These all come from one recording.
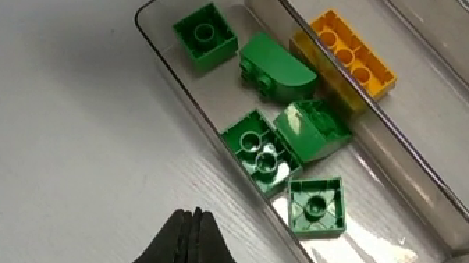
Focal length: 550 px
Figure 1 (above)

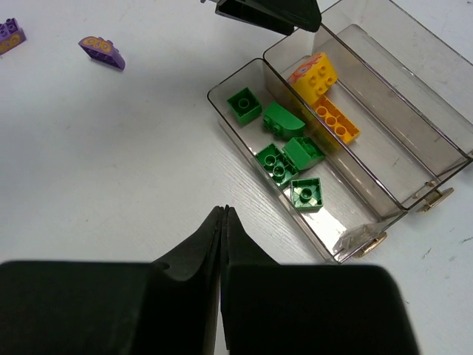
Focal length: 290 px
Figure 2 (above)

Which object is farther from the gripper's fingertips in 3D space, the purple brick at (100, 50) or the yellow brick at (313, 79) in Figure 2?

The purple brick

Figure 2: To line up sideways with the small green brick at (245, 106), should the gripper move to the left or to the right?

Right

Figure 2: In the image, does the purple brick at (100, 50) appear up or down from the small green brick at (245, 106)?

Up

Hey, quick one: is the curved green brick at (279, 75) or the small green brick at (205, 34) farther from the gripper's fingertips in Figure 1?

The small green brick

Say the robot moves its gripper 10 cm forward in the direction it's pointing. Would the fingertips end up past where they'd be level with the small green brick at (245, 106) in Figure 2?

No

